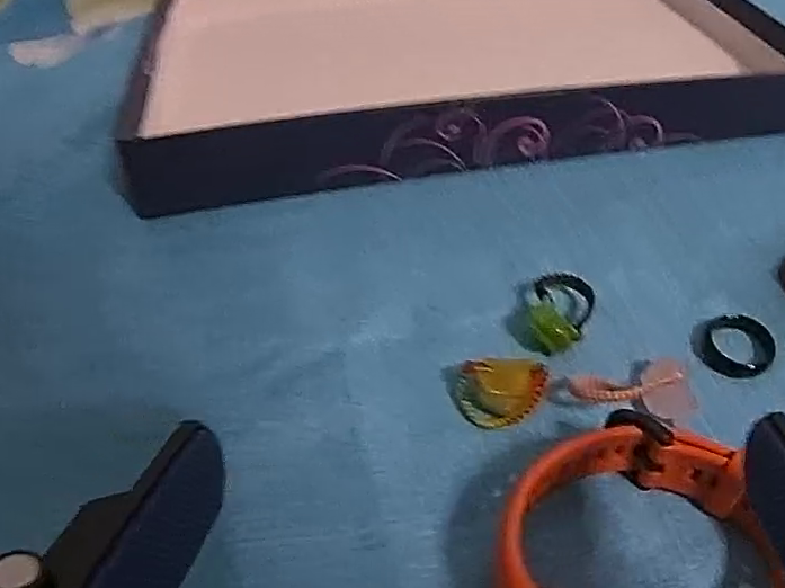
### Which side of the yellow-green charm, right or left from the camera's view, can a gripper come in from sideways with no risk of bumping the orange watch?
left

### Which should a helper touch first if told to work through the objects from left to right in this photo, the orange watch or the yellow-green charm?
the yellow-green charm

